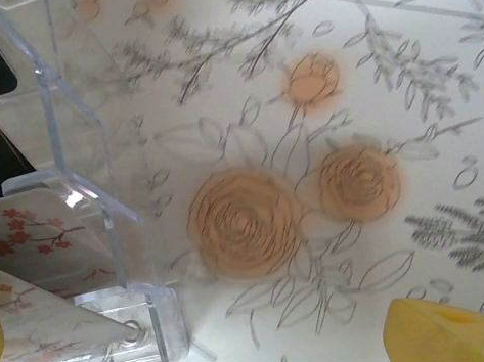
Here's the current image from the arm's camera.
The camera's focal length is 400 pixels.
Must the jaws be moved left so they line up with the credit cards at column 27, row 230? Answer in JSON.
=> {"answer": true}
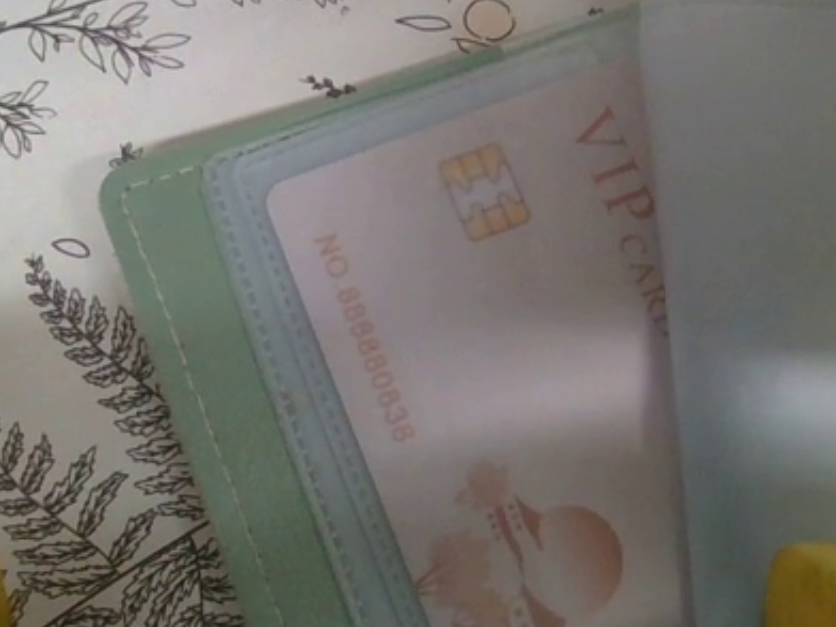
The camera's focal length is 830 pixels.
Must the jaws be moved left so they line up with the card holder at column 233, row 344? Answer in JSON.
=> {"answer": true}
